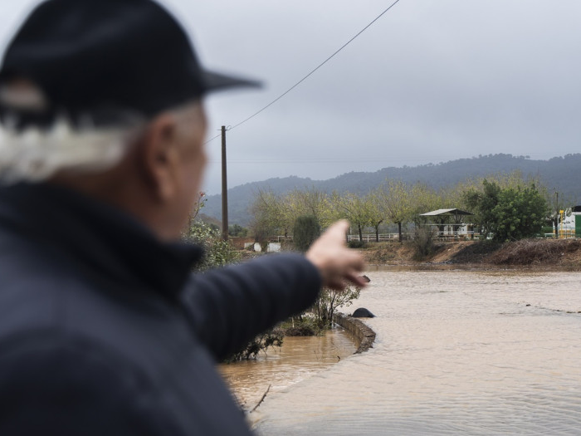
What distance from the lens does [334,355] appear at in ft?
40.2

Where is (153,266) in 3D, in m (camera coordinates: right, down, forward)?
(-0.15, 0.05, 0.86)

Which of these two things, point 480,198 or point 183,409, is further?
point 480,198

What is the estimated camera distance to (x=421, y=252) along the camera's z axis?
2048 inches

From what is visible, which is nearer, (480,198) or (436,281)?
(436,281)

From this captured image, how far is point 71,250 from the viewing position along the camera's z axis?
81 centimetres

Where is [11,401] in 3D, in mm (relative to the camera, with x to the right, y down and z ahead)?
(-235, 155, 687)

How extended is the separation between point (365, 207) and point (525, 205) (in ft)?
85.1

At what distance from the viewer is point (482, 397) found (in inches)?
314

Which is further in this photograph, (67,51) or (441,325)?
(441,325)

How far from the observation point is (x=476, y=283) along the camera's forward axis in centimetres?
2964

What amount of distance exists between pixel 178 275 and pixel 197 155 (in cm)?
15

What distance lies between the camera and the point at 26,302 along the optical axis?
72 centimetres

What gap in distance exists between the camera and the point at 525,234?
48.8 metres

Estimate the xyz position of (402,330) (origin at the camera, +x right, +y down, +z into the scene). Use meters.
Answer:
(2.10, 2.09, 14.51)

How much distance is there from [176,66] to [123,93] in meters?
0.09

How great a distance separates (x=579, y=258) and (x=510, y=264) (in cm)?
398

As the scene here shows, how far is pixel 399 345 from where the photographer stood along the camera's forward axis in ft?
40.5

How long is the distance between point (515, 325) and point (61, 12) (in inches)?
583

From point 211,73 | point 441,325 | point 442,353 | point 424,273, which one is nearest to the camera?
point 211,73

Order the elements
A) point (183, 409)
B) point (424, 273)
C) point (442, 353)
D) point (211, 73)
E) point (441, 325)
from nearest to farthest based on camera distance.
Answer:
point (183, 409) → point (211, 73) → point (442, 353) → point (441, 325) → point (424, 273)

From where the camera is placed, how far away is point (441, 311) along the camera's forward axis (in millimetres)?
18532

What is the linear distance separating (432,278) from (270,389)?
25585 millimetres
